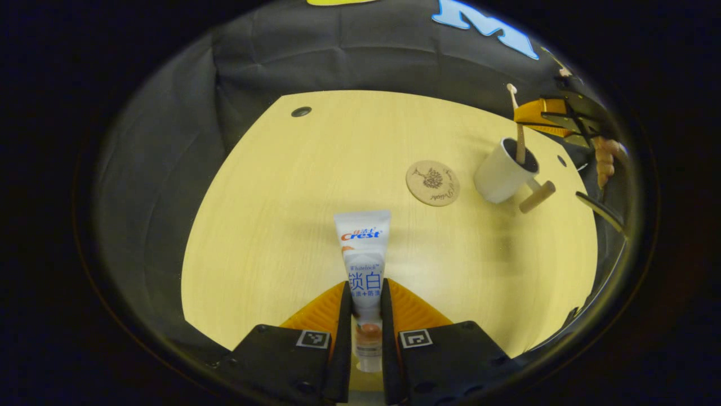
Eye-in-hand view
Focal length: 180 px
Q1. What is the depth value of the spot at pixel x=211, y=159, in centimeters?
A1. The camera is 57.9 centimeters from the spot at pixel x=211, y=159.

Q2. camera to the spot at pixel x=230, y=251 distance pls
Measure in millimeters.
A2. Estimated at 250 millimeters.

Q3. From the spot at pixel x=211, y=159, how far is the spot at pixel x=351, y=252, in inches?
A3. My estimate is 33.5 inches.

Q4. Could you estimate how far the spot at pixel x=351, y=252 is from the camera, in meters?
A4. Looks like 0.121 meters.

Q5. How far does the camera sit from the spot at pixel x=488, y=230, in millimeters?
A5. I'd estimate 261 millimeters.

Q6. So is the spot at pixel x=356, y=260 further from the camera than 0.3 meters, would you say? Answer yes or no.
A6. no

